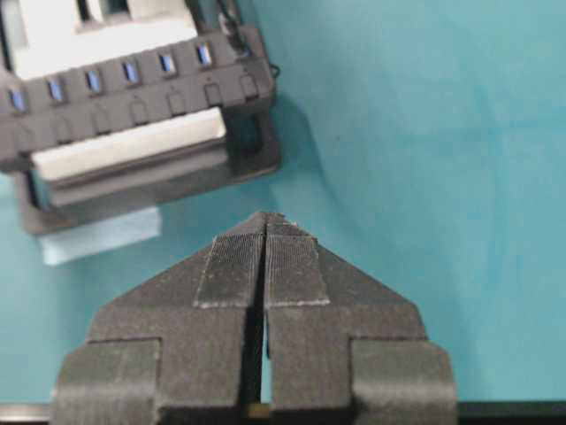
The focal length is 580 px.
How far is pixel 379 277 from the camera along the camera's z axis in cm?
35.0

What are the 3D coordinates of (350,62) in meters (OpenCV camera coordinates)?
(0.048, -0.104, 0.381)

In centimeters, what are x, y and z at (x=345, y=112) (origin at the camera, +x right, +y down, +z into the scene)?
(4.3, -7.0, 37.3)

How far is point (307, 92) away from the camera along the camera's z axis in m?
0.38

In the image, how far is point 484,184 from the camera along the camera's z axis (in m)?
0.37

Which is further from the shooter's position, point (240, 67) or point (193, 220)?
point (193, 220)

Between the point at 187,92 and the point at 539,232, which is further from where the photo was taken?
the point at 539,232

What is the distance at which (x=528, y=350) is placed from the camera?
344mm

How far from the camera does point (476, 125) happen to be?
1.229 ft

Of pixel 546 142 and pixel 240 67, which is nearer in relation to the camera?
pixel 240 67

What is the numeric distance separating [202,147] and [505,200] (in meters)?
0.19

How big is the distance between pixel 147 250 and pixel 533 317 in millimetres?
238

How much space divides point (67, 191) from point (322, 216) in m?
0.15

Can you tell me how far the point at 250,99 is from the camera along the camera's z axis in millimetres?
317

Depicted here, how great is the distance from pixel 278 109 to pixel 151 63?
90 mm

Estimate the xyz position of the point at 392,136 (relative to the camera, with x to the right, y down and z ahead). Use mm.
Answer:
(73, -53, 371)

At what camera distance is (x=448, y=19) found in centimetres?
39.1

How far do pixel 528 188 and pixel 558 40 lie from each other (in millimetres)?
109

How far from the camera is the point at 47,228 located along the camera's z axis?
345mm

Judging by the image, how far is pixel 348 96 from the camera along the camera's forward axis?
1.232ft

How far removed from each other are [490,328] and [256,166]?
0.17 meters
